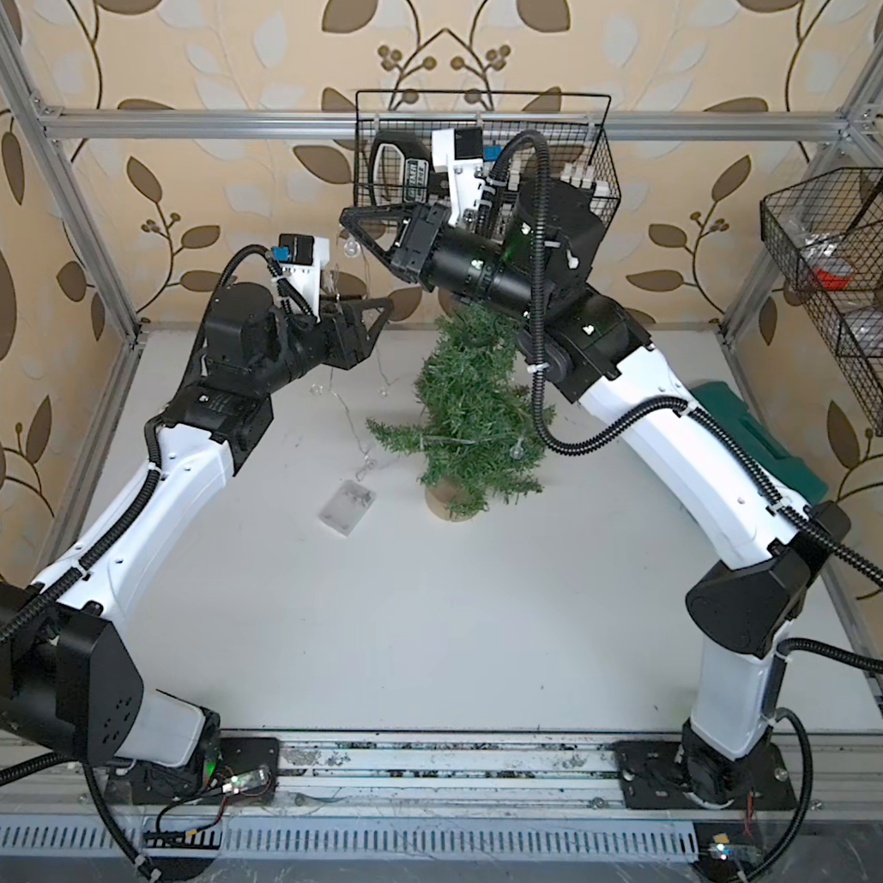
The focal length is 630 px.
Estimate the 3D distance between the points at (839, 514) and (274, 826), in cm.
66.8
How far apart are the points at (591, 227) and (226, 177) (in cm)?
72.7
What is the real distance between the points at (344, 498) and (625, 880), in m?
0.576
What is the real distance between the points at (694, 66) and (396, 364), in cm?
59.0
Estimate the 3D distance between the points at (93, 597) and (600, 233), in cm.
45.1
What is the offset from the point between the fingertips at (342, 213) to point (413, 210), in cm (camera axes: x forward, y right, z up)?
-3.3, 6.6, -0.7
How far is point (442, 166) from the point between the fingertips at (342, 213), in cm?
10.3
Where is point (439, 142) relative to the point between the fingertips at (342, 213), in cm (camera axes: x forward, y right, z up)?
-3.3, 9.0, 5.4
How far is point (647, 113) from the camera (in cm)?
92.5
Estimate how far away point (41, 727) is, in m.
0.434
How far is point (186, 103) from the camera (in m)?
0.931
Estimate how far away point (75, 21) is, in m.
0.851
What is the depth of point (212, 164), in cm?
100.7
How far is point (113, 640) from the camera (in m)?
0.424
